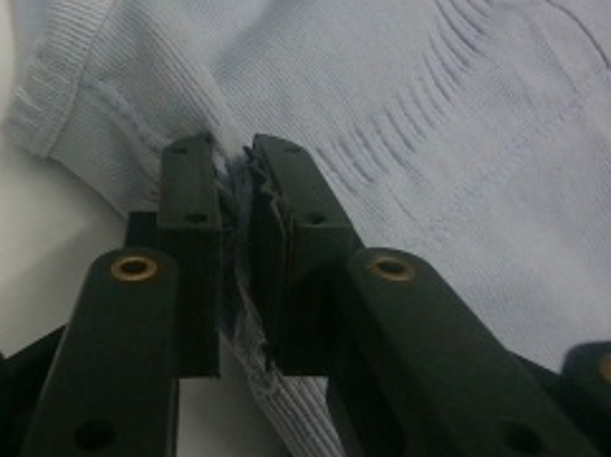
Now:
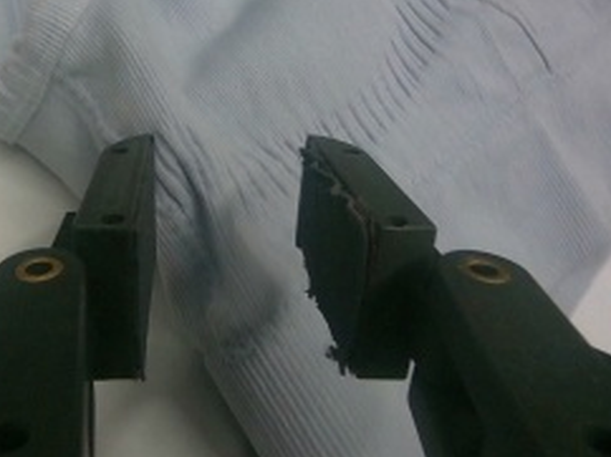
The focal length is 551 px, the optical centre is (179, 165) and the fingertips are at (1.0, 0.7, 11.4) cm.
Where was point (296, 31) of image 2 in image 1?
[330, 26]
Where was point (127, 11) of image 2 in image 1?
[158, 3]
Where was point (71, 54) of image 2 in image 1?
[101, 55]
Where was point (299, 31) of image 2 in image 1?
[332, 26]
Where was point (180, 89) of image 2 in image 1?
[214, 90]
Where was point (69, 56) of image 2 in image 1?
[98, 58]
